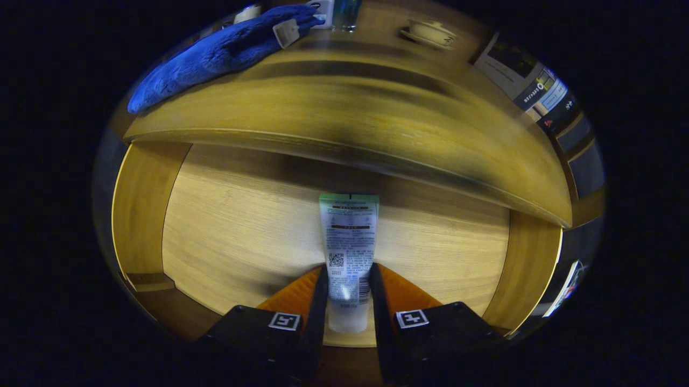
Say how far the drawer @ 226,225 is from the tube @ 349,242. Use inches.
around 5.2 inches
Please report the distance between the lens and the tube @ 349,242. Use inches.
around 5.2 inches
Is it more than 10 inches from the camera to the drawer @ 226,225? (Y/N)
N
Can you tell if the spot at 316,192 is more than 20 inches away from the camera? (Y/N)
N
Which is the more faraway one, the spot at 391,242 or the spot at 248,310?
the spot at 391,242
